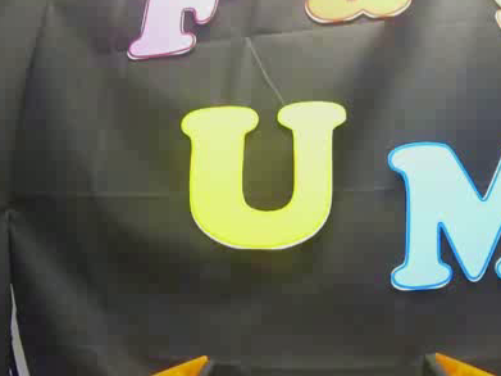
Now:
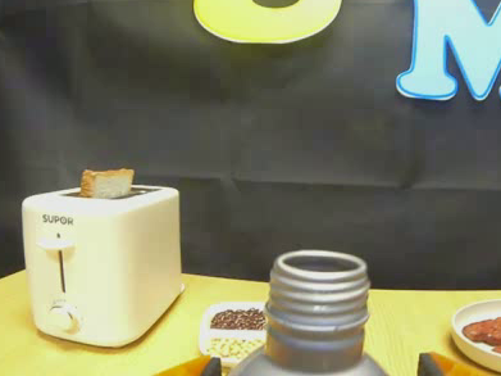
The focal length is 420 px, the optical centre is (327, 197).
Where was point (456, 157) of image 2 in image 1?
[453, 335]
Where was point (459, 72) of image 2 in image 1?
[453, 258]
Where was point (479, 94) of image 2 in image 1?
[474, 276]
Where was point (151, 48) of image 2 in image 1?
[160, 245]
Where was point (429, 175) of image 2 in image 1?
[428, 354]
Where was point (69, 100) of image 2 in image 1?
[95, 288]
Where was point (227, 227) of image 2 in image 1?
out of view
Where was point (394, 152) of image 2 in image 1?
[393, 338]
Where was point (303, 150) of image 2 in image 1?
[310, 342]
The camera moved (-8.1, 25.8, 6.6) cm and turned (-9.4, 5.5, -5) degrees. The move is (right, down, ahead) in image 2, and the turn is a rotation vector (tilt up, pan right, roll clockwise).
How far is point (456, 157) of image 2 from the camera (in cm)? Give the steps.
Same point in image 1: (453, 335)
Lens distortion: too large to triangulate
Depth by eye ≈ 68.0 cm
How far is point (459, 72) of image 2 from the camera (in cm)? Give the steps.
Same point in image 1: (453, 258)
Lens distortion: too large to triangulate
Depth by eye ≈ 67.0 cm
